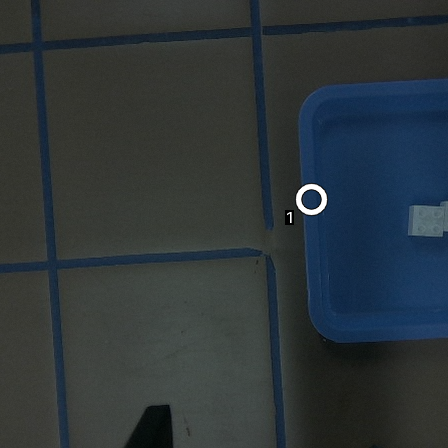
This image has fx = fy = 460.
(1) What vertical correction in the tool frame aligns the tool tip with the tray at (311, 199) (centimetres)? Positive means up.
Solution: 6.7
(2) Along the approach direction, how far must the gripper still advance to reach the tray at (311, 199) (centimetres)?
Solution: 32.9
